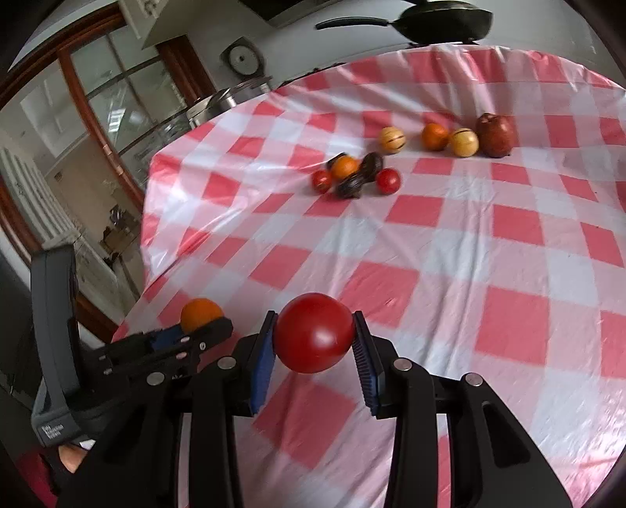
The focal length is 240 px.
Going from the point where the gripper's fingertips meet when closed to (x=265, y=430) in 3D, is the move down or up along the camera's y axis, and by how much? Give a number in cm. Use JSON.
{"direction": "down", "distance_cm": 8.2}

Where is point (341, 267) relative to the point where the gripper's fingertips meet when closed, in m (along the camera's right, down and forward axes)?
(0.024, -0.029, 0.091)

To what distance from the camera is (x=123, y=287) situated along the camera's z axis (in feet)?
7.686

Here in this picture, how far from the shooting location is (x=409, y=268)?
0.621 feet

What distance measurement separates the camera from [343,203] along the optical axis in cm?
29.9

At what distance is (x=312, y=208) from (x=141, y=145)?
1605mm

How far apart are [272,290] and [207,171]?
10.29 inches

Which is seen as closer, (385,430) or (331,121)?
(385,430)

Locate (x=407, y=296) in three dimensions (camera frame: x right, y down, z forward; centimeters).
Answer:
(7.0, 2.9, 17.1)

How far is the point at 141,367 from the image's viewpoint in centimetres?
10.6

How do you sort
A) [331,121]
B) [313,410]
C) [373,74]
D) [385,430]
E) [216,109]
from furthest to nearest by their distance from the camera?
[216,109], [331,121], [373,74], [313,410], [385,430]

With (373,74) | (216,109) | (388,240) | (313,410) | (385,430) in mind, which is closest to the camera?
(385,430)

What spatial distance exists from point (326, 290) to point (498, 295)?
143 mm

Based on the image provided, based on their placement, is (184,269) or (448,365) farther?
(184,269)

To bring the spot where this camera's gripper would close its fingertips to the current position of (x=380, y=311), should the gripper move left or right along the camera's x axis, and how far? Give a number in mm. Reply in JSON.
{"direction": "right", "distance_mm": 48}

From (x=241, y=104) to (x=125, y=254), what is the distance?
4088 millimetres

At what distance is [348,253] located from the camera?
0.230m

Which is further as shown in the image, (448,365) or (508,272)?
(508,272)

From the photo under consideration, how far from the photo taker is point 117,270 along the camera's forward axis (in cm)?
290.0

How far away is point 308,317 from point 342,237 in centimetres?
15.9

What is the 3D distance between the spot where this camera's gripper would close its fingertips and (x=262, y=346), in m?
0.047

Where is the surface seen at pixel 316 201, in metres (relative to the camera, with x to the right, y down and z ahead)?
(0.002, -0.079, 0.327)

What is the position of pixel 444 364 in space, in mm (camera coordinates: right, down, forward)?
(81, 66, 124)

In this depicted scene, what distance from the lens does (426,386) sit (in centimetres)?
6.2

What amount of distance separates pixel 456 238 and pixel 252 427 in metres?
0.227

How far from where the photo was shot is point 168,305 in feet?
0.932

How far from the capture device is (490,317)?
0.425ft
